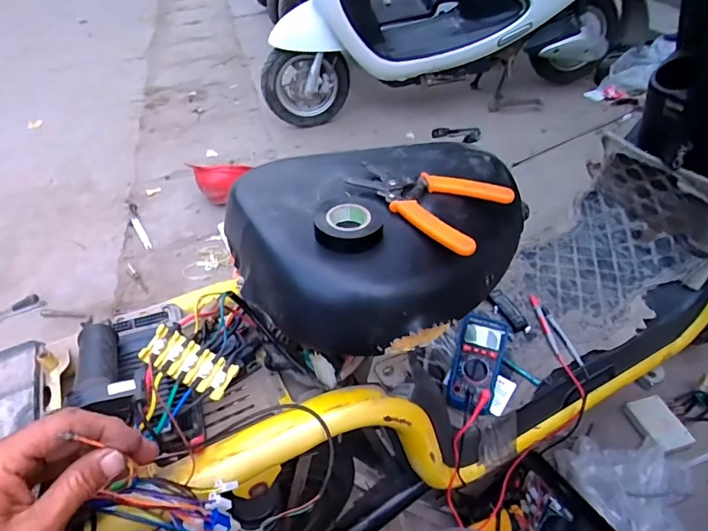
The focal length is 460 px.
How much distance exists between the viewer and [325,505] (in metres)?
0.748

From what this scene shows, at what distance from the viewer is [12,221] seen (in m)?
1.685

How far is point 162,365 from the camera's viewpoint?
16.49 inches

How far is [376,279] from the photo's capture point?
394 mm

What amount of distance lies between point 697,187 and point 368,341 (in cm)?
60.4

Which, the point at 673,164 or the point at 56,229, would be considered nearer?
the point at 673,164

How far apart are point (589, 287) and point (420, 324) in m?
0.527

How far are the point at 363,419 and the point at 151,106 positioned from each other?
2.278 m

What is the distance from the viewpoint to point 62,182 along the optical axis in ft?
6.097

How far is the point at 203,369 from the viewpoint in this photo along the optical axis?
42.5 centimetres

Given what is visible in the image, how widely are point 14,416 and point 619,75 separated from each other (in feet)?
6.420

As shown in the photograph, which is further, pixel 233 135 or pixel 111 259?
pixel 233 135

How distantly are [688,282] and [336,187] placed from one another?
2.084ft

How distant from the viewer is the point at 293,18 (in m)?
1.662

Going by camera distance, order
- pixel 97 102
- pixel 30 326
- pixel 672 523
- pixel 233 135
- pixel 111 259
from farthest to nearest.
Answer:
pixel 97 102, pixel 233 135, pixel 111 259, pixel 30 326, pixel 672 523

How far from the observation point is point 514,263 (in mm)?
830

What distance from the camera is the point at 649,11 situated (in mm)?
1487

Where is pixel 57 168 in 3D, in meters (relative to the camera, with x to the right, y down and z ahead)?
(-1.244, -0.408, 1.941)

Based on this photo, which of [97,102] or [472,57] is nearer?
[472,57]

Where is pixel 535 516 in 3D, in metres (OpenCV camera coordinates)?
(0.334, 0.461, 0.852)

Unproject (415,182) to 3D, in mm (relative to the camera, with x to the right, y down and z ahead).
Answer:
(60, -80, 450)

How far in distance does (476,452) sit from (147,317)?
0.475 m

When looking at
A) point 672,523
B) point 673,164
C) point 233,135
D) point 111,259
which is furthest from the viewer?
point 233,135
